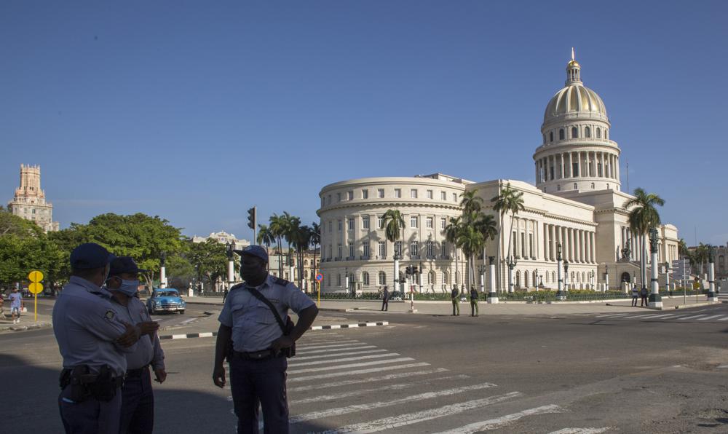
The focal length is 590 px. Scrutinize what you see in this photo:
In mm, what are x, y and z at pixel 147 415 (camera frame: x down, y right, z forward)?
(1708, -1864, 5121)

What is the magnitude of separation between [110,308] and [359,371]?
298 inches

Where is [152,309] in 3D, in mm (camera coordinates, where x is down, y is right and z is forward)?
(5196, -11932, 33562)

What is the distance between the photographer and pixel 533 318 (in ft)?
100.0

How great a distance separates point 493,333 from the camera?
789 inches

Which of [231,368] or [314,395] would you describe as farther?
[314,395]

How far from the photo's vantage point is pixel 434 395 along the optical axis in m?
8.91

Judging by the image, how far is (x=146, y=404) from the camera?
515 cm

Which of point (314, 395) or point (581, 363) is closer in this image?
point (314, 395)

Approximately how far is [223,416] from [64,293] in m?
4.13

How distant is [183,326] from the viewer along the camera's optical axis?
941 inches

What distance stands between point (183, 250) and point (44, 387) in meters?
65.6

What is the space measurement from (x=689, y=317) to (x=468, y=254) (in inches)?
1626

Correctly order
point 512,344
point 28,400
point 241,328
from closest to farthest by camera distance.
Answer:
point 241,328 < point 28,400 < point 512,344

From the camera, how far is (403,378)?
414 inches

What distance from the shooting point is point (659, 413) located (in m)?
7.73

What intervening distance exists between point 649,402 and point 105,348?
7.44 m

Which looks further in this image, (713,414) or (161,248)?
(161,248)

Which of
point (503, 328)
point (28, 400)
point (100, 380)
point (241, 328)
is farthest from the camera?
point (503, 328)

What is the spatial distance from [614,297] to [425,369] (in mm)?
55316

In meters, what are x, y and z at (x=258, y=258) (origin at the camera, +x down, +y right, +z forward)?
(0.37, -0.94, 5.30)

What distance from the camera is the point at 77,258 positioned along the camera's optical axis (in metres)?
4.35

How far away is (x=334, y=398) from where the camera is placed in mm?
8680
